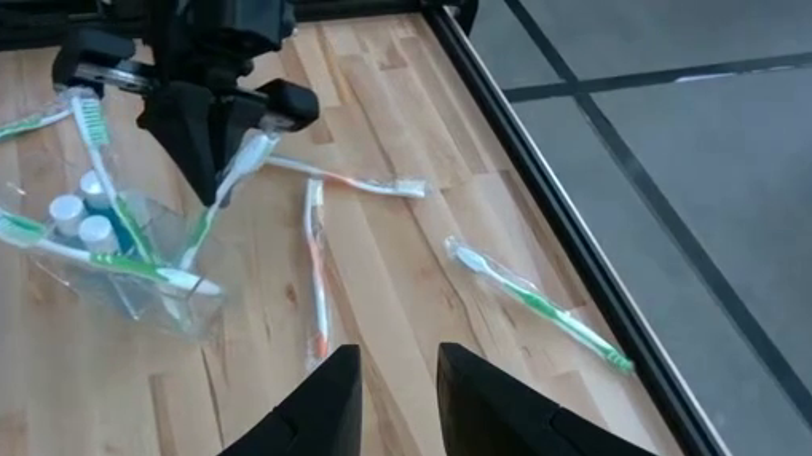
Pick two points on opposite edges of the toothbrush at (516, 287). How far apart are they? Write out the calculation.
Physical size ≈ 19.9 cm
Opposite edges: (447, 241), (632, 365)
Size in the image = √((632 − 447)² + (365 − 241)²) = 223 px
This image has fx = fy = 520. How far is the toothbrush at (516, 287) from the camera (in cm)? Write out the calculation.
Distance = focal length × physical size / size in the image = 520 × 19.9 / 223 = 46.4 cm
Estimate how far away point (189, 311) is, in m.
0.41
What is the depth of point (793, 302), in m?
1.62
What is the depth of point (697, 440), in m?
0.43
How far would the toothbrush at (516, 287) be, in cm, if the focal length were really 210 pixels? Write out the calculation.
Distance = focal length × physical size / size in the image = 210 × 19.9 / 223 = 18.7 cm
